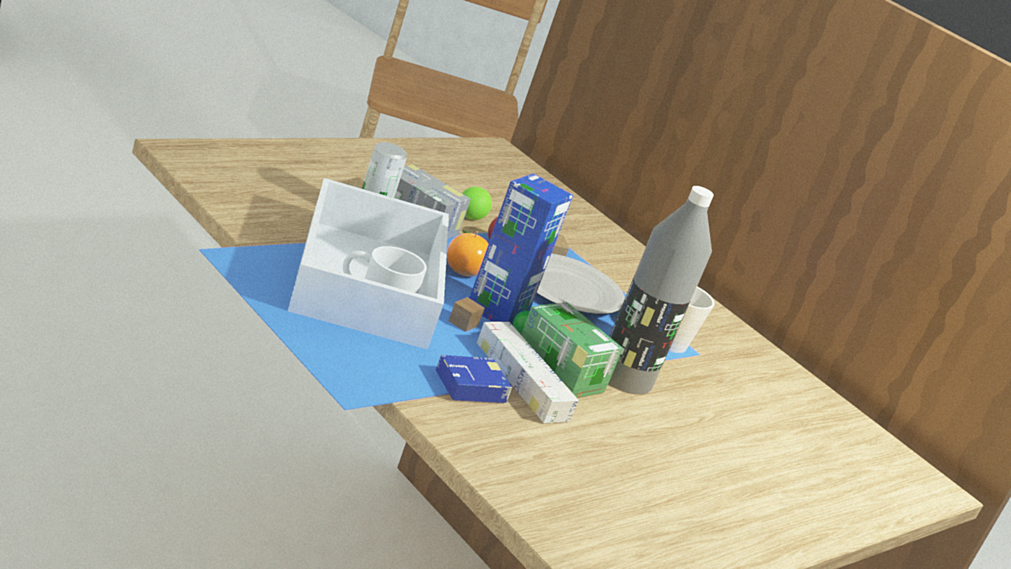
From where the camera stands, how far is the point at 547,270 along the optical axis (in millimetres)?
2300

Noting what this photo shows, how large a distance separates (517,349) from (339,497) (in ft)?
3.877

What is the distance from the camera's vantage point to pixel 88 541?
8.725 ft

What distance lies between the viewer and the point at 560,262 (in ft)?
7.630

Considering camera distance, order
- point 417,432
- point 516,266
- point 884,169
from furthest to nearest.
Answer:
point 884,169, point 516,266, point 417,432

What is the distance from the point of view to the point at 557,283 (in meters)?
2.272

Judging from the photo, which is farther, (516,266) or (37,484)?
(37,484)

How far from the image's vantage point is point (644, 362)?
201.4 cm

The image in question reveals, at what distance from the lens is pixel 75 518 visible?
2.705 m

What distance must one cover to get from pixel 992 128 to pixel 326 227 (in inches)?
39.73

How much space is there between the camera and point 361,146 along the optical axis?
2.526 metres

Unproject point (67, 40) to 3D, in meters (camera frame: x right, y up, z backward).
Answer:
(-1.476, 0.822, -4.751)

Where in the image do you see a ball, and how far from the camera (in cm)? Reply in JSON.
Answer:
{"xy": [477, 203], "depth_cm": 236.3}

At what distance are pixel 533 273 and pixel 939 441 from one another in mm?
687

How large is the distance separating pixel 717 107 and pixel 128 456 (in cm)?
141.0

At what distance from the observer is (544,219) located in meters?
2.004

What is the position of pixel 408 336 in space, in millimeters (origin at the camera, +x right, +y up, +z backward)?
(-134, -72, -1951)
